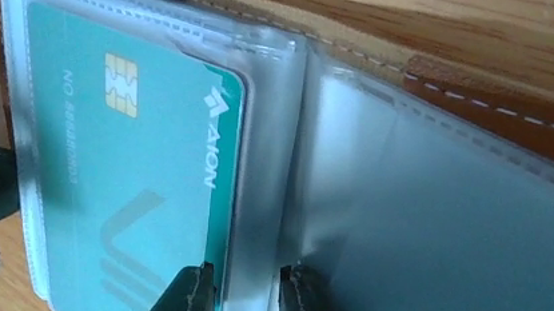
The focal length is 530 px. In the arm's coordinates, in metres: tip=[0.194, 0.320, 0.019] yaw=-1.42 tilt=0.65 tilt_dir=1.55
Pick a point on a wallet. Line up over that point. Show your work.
Wallet: at (479, 215)
Going straight down, the gripper lands at: (246, 294)
Offset right in the image ~ 0.036 m
Offset up in the image ~ 0.028 m
Image right, in the arm's axes = (cos(yaw), sin(yaw)) = (cos(-1.42), sin(-1.42)) = (0.150, -0.989)
Image up, in the arm's axes = (-sin(yaw), cos(yaw)) = (0.989, 0.150)
Move = offset right * image right + offset up * image up = 0.036 * (0.150, -0.989) + 0.028 * (0.989, 0.150) = (0.033, -0.031) m
Goal = tip + move = (0.194, 0.320) + (0.033, -0.031) = (0.227, 0.289) m
Distance to move = sqrt(0.033**2 + (-0.031)**2) = 0.045 m
Lined up before moving (within 0.02 m)? 0.045 >= 0.02, so no
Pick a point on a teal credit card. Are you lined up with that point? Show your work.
Teal credit card: at (138, 119)
Going straight down, the gripper lands at: (246, 294)
Offset right in the image ~ -0.023 m
Offset up in the image ~ 0.031 m
Image right, in the arm's axes = (cos(yaw), sin(yaw)) = (cos(-1.42), sin(-1.42)) = (0.150, -0.989)
Image up, in the arm's axes = (-sin(yaw), cos(yaw)) = (0.989, 0.150)
Move = offset right * image right + offset up * image up = -0.023 * (0.150, -0.989) + 0.031 * (0.989, 0.150) = (0.027, 0.027) m
Goal = tip + move = (0.194, 0.320) + (0.027, 0.027) = (0.221, 0.347) m
Distance to move = sqrt(0.027**2 + 0.027**2) = 0.038 m
Lined up (within 0.02 m)? 0.038 >= 0.02, so no
